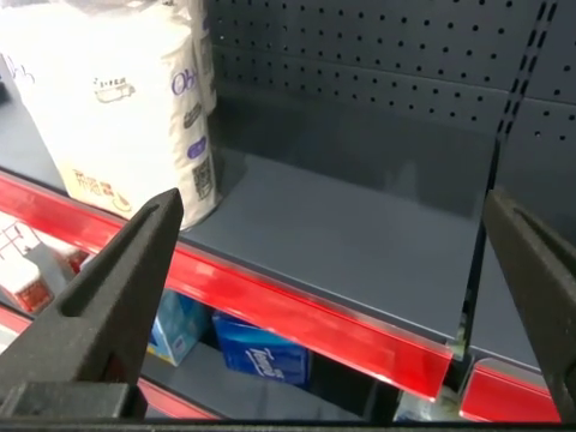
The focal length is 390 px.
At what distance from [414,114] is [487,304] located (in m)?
0.281

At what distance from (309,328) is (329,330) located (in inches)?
0.68

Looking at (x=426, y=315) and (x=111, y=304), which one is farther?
(x=426, y=315)

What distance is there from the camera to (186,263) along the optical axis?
1.133 ft

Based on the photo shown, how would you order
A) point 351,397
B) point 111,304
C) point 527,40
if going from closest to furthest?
point 111,304 < point 527,40 < point 351,397

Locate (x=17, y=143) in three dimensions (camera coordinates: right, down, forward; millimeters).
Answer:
(-328, -88, 481)

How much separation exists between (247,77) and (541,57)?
366 millimetres

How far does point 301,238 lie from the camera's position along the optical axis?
34.7 cm

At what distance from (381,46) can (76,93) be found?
33.6cm

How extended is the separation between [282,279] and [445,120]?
310 mm

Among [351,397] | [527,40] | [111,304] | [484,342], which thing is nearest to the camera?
[111,304]

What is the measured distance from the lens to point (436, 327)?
0.278m

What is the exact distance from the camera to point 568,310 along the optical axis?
8.0 centimetres

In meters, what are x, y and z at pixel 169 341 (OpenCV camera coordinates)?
(-0.194, 0.207, 0.651)

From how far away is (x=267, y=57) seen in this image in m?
0.533

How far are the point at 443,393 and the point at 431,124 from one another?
326mm

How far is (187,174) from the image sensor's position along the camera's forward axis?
1.053 ft

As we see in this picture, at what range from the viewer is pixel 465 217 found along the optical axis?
14.10 inches

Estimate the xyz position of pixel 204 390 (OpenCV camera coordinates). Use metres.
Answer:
(-0.131, 0.276, 0.621)

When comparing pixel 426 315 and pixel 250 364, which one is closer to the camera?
pixel 426 315

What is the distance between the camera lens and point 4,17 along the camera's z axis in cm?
29.3

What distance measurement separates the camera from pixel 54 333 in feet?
0.239

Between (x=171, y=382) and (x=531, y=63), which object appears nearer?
(x=531, y=63)
